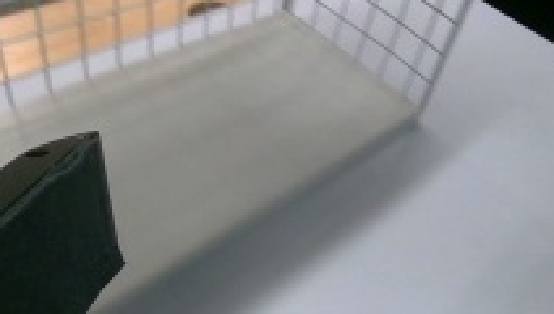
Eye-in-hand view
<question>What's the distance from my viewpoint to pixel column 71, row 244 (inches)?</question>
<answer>Looks like 3.4 inches.</answer>
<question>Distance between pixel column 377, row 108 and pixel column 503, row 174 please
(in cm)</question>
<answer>Roughly 10.6 centimetres in a straight line.</answer>
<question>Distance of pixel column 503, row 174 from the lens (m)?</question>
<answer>Around 0.416 metres.</answer>
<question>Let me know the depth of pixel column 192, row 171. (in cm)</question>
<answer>Around 35.7 centimetres.</answer>
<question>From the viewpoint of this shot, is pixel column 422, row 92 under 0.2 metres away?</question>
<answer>no</answer>
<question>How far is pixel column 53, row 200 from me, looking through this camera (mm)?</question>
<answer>Maybe 82 millimetres.</answer>
